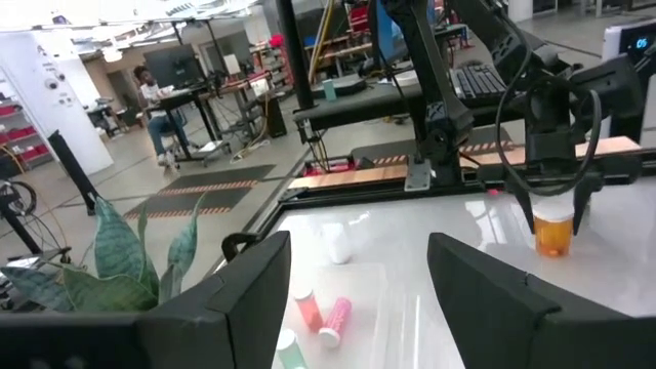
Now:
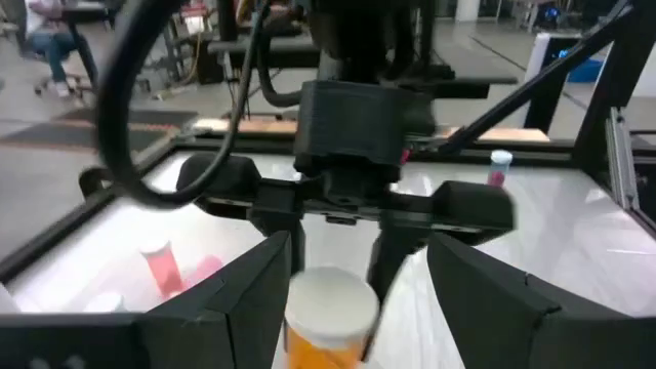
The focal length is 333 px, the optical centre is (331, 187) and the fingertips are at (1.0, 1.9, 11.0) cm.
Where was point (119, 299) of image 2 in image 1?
[295, 336]
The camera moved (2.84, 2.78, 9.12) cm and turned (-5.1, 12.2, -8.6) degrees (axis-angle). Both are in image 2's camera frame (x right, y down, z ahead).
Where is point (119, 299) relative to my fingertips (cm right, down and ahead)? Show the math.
Same point in image 1: (295, 336)
Lens distortion: small
Without the rotation = (295, 336) rotated by (5.1, -12.2, 8.6) degrees = (203, 296)
Disparity in x = 203 - 119 = 84 px
Pixels from centre = 203 - 331 = -128 px
Depth = (focal length * move right - pixels from centre * move ahead) / disparity = (333 * 2.84 - (-128) * 9.12) / 84 = (945.72 - (-1167.36)) / 84 = 2113.08 / 84 = 25.2 cm
Right of the camera: about -16.2 cm
Down from the camera: about 8.6 cm
From the fingertips = (right, down, depth) - fingertips = (-16.2, 8.6, 25.2) - (1.0, 1.9, 11.0) = (-17.2, 6.7, 14.2) cm
Is that point where the fingertips would close? no
